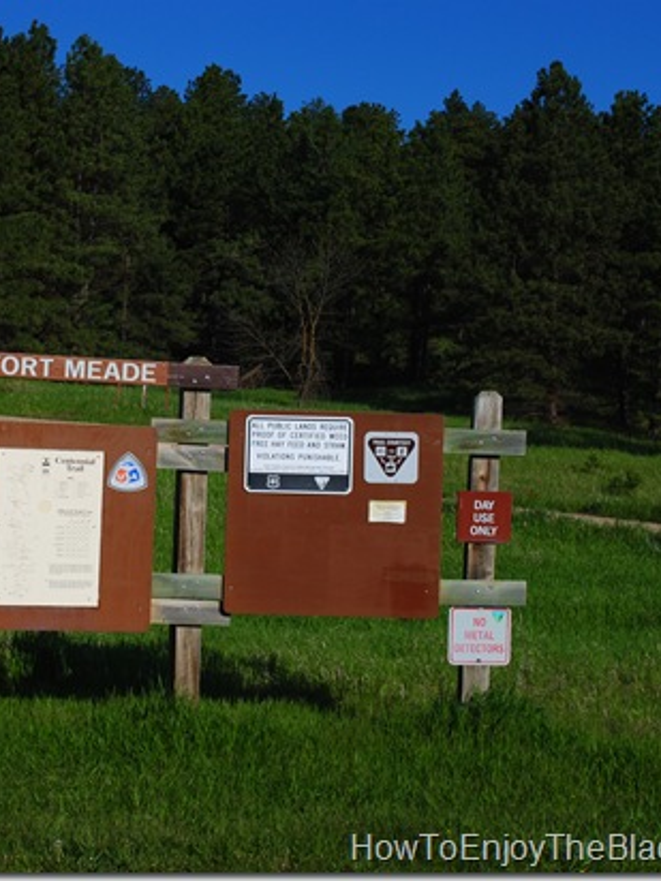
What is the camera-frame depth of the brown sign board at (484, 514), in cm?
805.5
